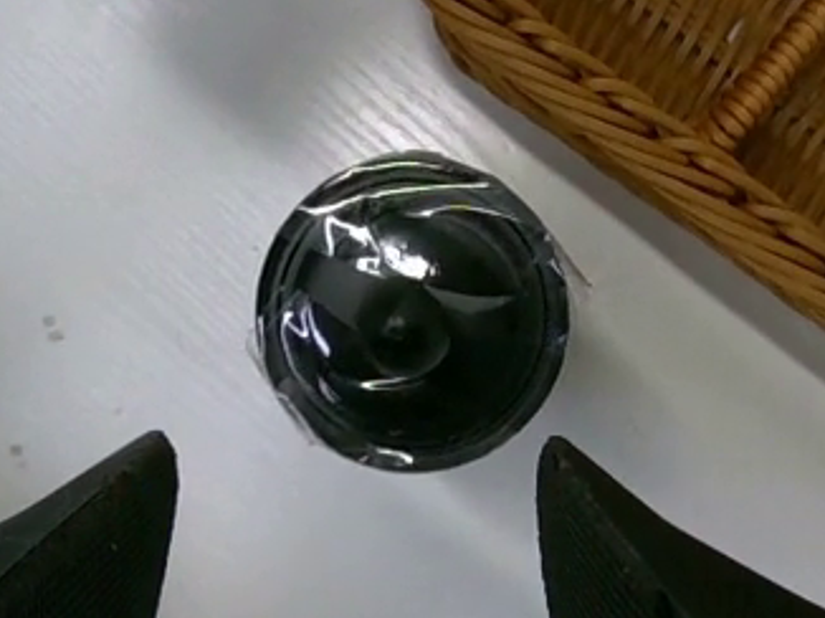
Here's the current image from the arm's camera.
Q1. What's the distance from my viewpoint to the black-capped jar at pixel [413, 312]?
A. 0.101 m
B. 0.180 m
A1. B.

